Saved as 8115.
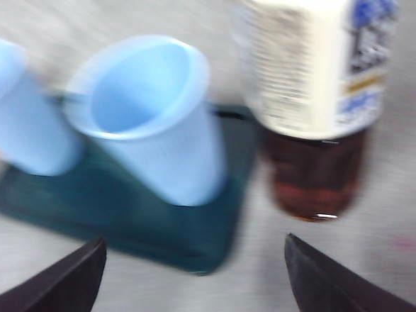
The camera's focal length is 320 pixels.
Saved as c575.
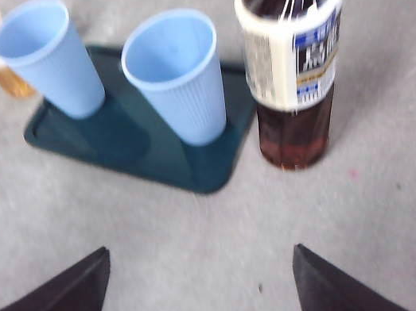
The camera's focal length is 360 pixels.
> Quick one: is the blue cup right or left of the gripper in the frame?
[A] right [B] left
B
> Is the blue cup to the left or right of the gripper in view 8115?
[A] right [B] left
B
